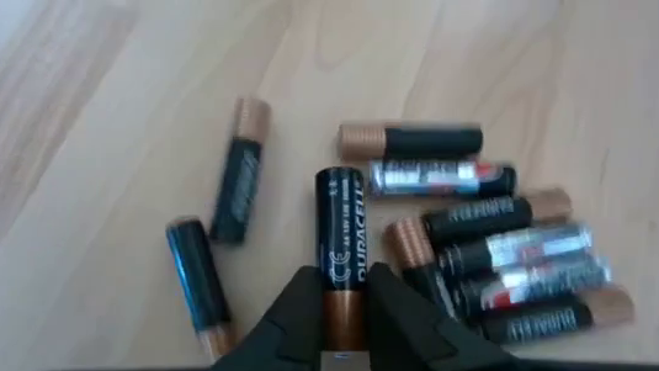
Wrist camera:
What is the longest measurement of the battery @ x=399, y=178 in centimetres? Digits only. 4.2
